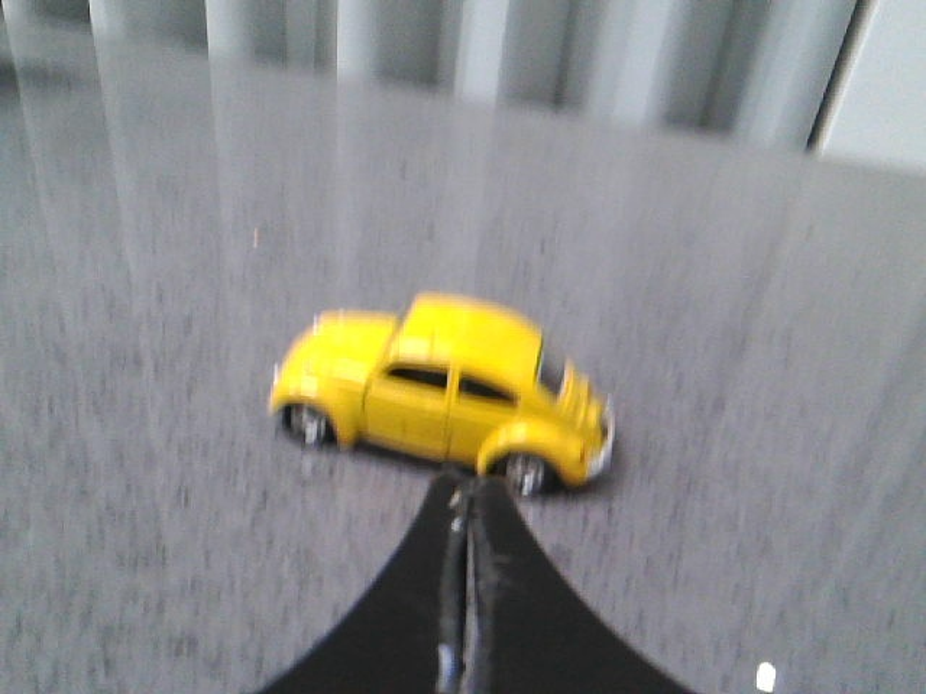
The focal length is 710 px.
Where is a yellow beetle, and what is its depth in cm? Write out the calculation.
Position in the image: (460, 382)
Edges: (290, 348), (612, 423)
Apparent span = √((612 - 290)² + (423 - 348)²) = 331 px
Physical span ≈ 10.7 cm
Depth = focal length × physical span / apparent span = 710 × 10.7 / 331 = 23.0 cm
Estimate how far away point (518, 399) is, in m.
0.208
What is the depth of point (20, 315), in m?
0.266
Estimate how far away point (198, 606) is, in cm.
17.3
